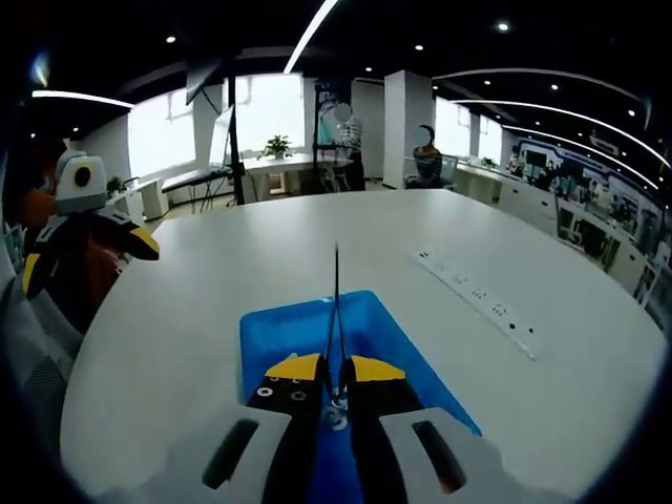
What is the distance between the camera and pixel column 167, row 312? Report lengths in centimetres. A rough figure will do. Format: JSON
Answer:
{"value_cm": 23}
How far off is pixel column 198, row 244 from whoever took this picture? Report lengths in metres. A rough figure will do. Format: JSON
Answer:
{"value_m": 0.42}
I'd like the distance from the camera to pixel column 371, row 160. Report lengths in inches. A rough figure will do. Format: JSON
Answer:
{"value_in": 166}
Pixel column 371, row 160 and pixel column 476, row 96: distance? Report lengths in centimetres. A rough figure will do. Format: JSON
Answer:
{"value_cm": 314}
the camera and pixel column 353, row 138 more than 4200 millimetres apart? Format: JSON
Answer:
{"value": false}
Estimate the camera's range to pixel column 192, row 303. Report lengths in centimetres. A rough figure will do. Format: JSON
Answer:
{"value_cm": 25}
